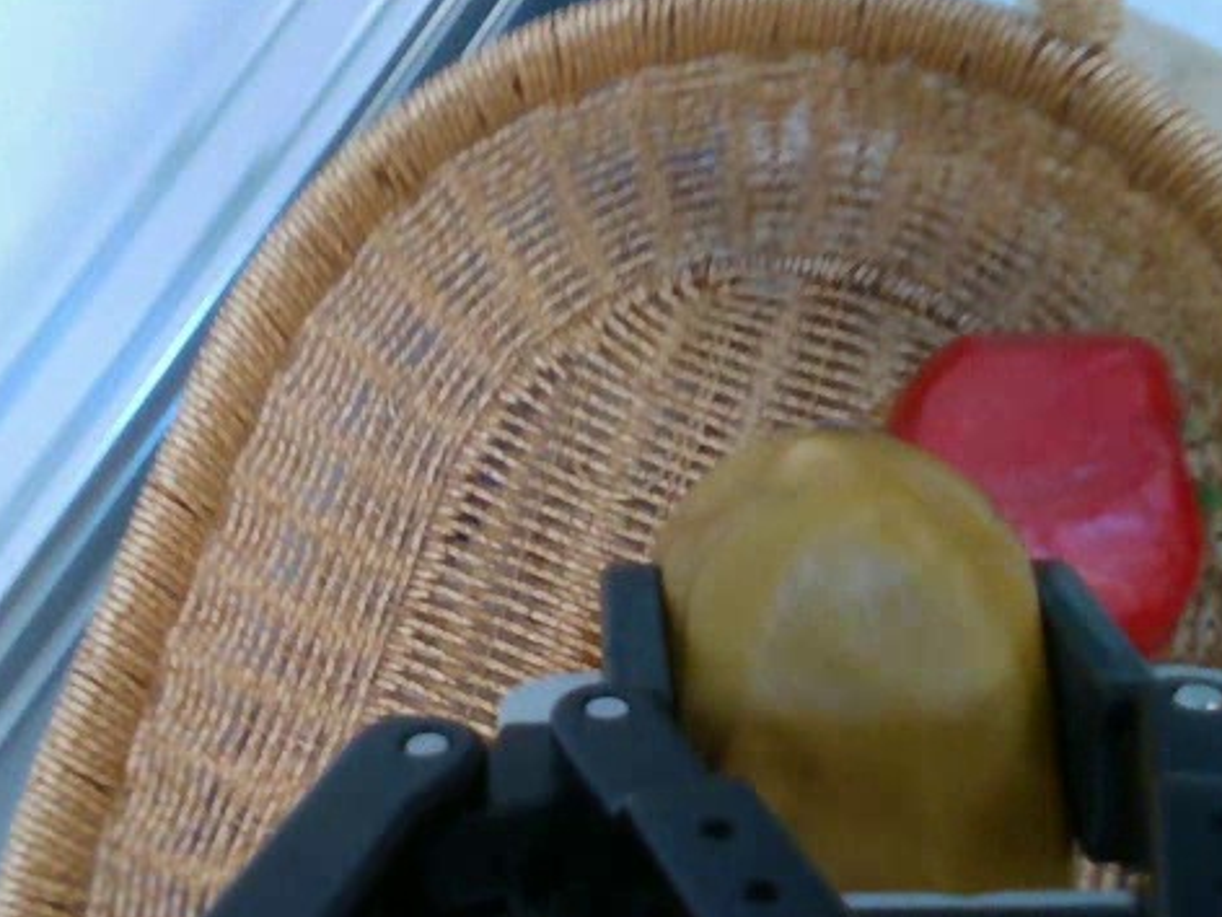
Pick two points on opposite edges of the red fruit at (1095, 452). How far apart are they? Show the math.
Real size ~ 6.5 cm
Edges: (964, 338), (1204, 547)
Size in pixels = sqrt((1204 - 964)**2 + (547 - 338)**2) = 318 px
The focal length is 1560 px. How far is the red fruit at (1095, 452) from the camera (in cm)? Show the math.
Depth = focal length * real size / size in pixels = 1560 * 6.5 / 318 = 31.9 cm
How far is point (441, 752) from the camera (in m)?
0.131
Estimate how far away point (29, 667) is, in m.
0.467
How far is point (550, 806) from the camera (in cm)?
13.3
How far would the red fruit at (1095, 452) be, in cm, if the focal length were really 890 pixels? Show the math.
Depth = focal length * real size / size in pixels = 890 * 6.5 / 318 = 18.2 cm
